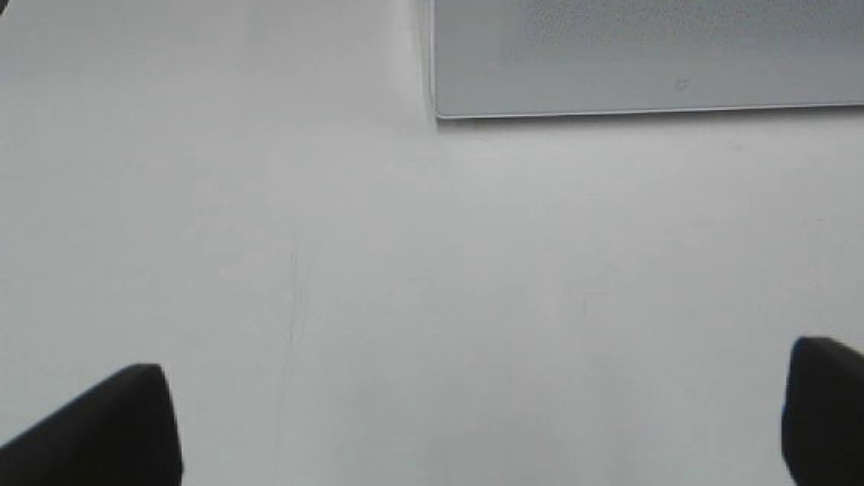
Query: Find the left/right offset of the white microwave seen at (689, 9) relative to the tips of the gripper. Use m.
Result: right 0.139
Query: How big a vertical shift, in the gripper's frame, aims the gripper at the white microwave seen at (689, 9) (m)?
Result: up 0.025
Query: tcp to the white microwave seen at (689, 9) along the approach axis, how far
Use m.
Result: 0.406
